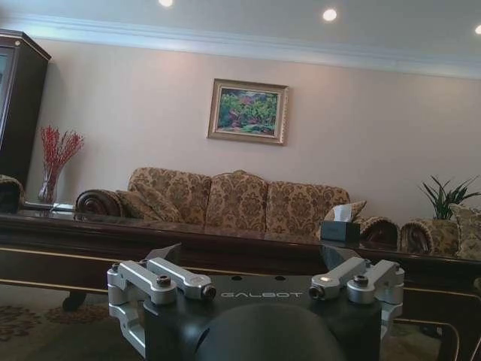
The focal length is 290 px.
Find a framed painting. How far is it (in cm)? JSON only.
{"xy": [248, 112], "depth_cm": 305.6}
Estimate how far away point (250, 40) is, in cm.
313.7
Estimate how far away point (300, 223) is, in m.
2.561
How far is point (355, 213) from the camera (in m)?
2.168
